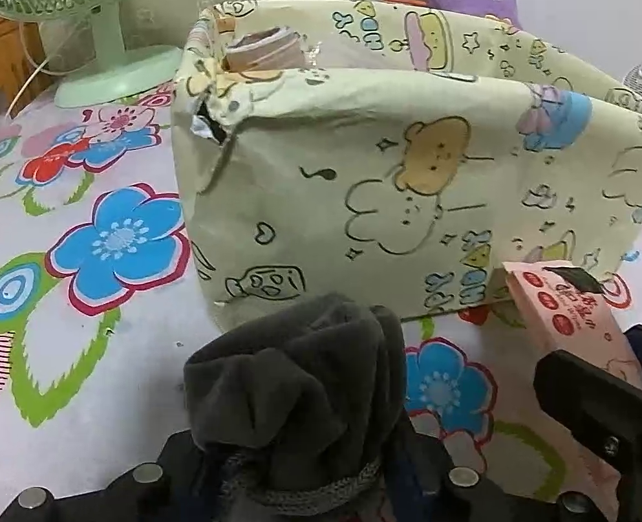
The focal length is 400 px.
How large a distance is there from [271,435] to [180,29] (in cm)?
56.5

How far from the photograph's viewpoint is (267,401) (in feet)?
0.244

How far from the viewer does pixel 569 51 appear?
0.562 metres

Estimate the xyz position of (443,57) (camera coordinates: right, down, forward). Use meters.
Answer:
(0.077, -0.128, 0.218)

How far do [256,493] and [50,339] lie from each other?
0.392 ft

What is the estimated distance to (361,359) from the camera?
0.083 metres

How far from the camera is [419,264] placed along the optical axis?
124 mm

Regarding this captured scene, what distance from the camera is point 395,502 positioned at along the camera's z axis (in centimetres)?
7.9

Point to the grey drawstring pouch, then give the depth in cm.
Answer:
[298,401], 7.6 cm

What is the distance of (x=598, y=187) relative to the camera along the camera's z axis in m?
0.119

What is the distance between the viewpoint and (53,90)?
406 mm

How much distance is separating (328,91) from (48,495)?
103 millimetres

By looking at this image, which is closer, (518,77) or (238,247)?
(238,247)

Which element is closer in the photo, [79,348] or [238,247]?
[238,247]

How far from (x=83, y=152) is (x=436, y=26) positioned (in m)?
0.263

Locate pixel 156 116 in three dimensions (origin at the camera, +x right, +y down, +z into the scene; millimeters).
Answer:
(-137, -125, 301)

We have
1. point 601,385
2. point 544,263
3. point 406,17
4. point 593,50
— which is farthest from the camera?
point 593,50

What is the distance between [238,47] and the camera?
0.304 ft
